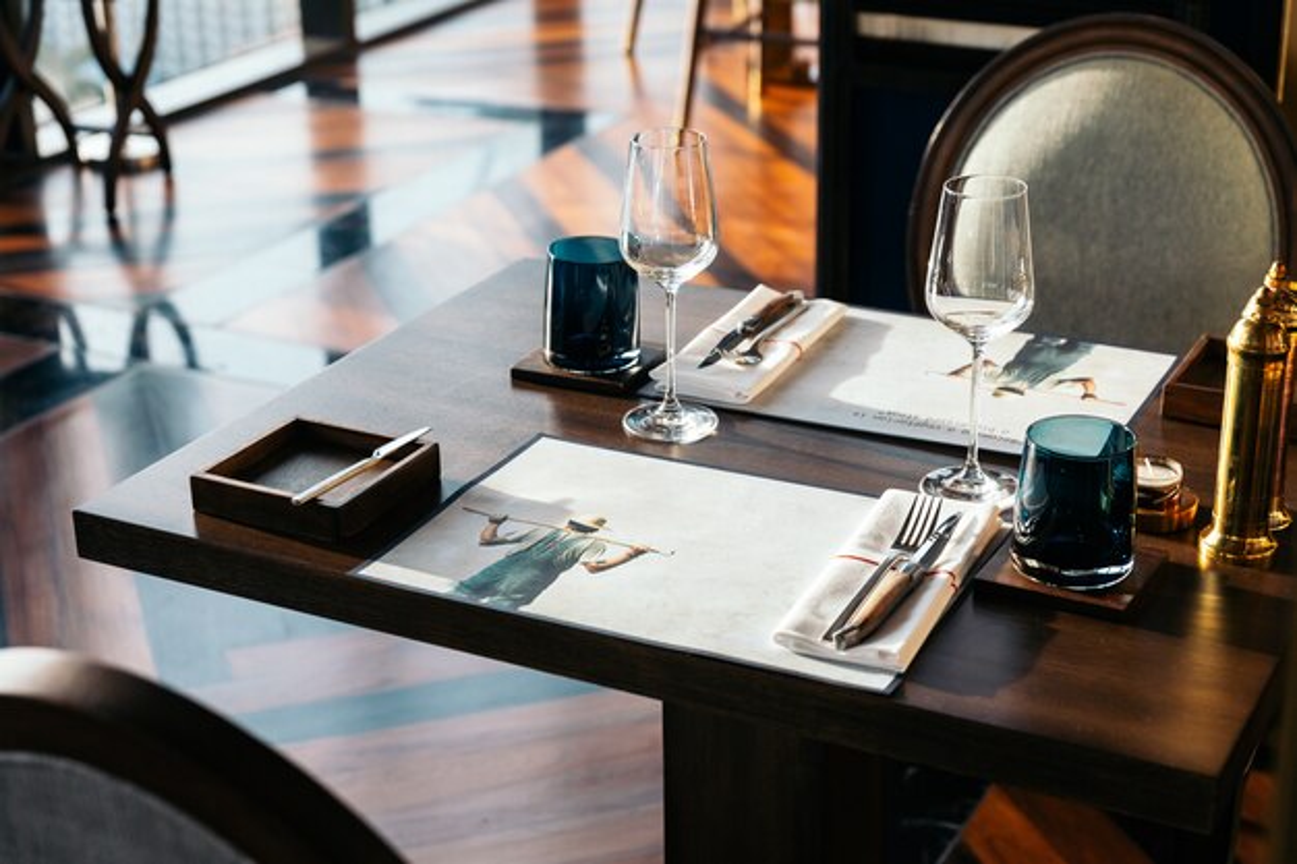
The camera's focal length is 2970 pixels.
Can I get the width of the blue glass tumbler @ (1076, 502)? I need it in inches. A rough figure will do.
Somewhere near 3 in.
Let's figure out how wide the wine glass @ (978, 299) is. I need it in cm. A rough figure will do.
I'd estimate 7 cm.
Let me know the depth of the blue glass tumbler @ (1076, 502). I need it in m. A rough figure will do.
Approximately 1.85 m.
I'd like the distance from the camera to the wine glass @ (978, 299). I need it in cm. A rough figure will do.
It's roughly 197 cm from the lens.
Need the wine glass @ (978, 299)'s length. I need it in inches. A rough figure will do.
around 8 in
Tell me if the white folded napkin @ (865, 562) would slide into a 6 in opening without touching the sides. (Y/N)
Y
